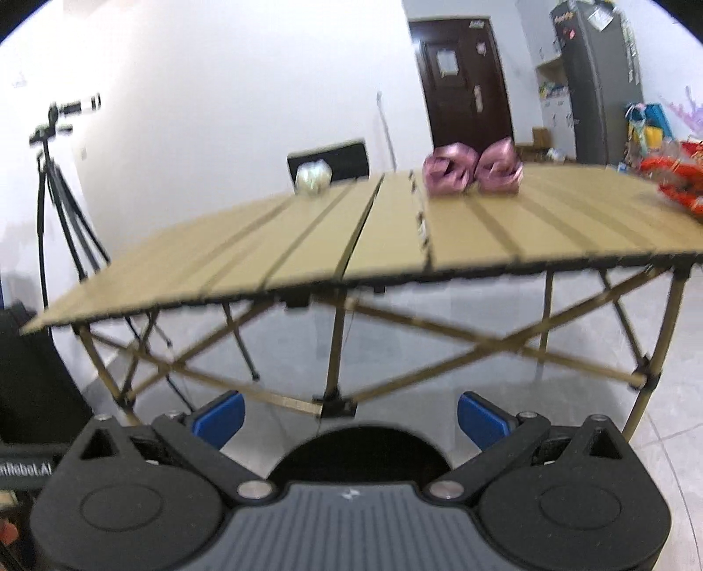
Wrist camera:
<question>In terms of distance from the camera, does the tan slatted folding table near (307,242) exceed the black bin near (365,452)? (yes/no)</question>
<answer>No</answer>
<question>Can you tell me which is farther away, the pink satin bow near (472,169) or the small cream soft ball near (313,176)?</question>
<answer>The small cream soft ball</answer>
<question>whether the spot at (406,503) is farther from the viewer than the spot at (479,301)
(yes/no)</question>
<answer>No</answer>
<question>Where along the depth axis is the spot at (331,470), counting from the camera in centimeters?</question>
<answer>Roughly 40.3 centimetres</answer>
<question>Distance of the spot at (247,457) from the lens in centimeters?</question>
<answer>Roughly 70.2 centimetres</answer>
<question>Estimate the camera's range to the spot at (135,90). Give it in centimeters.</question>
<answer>Roughly 155.3 centimetres</answer>
